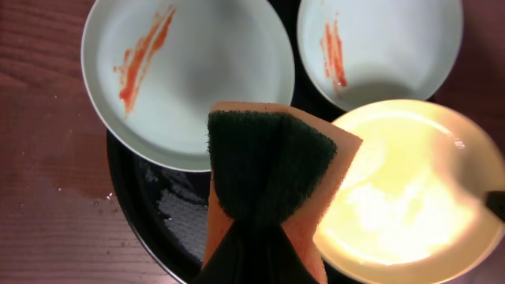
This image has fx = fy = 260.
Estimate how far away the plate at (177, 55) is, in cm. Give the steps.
True span: about 17.9 cm
Opposite edges: (86, 85), (293, 85)
Span in pixels = 293 - 86 = 207 px
Depth = focal length * true span / span in pixels = 260 * 17.9 / 207 = 22.5 cm
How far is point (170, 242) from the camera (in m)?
0.245
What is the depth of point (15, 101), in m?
0.223
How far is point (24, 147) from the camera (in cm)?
22.3
